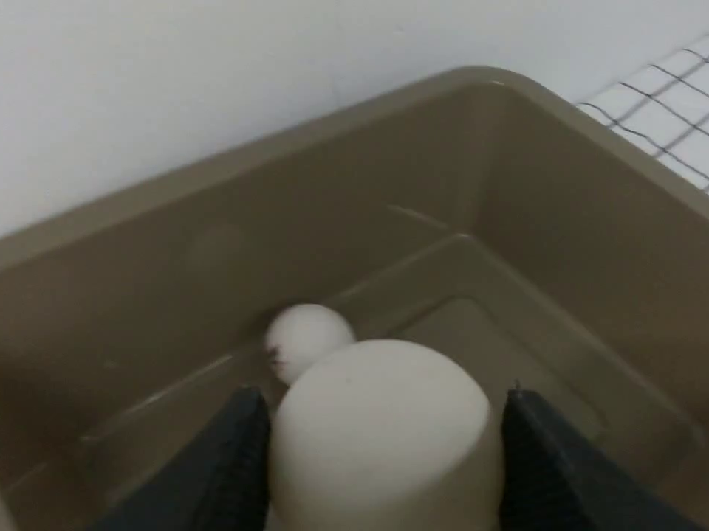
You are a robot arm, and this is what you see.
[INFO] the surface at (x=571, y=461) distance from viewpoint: 89 mm.
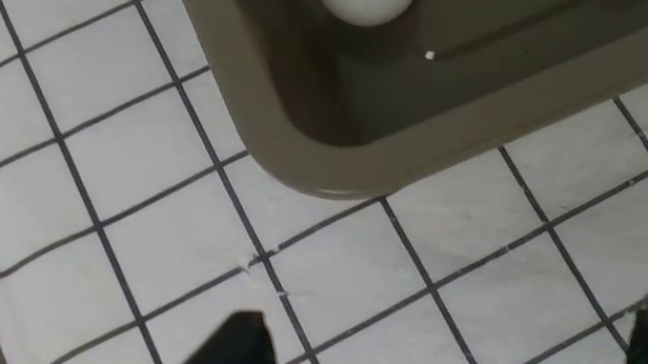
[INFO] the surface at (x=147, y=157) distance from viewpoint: 367 mm.
